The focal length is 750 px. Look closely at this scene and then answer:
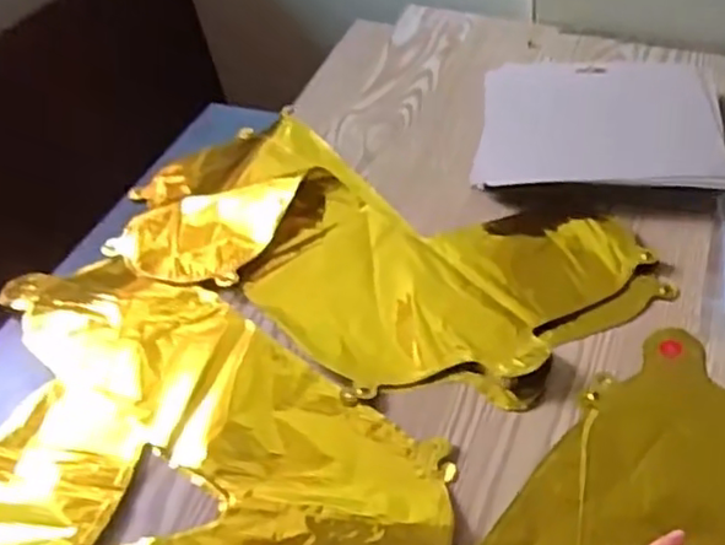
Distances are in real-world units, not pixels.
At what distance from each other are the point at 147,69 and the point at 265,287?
35.12 inches

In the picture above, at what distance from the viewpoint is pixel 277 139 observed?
2.403 ft

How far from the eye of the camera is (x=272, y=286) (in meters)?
0.584

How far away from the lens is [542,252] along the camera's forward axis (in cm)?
56.0

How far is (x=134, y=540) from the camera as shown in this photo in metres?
0.444

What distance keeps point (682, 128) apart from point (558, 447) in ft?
1.121

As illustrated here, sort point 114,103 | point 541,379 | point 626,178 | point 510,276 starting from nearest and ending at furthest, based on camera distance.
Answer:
point 541,379 < point 510,276 < point 626,178 < point 114,103

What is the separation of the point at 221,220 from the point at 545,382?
29.1 centimetres

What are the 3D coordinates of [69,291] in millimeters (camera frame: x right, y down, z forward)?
(-216, 18, 621)

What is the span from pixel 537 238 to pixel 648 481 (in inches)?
8.77

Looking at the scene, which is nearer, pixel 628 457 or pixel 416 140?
pixel 628 457

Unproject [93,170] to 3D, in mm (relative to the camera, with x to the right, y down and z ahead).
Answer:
(-406, -151, 1297)

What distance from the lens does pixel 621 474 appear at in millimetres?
416

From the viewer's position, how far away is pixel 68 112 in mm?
1244

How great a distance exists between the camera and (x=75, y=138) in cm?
126.3

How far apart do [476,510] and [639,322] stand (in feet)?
0.610

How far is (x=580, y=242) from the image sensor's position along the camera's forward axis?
1.843ft

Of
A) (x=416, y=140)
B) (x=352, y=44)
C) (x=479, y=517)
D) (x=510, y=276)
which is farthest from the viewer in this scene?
(x=352, y=44)

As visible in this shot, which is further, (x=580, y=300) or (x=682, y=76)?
(x=682, y=76)

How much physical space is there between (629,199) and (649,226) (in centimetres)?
3.8

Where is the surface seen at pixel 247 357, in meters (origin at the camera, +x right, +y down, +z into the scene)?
(-0.076, 0.060, 0.531)

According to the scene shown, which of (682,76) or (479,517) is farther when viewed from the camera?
(682,76)

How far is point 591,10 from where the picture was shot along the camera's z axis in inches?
30.97
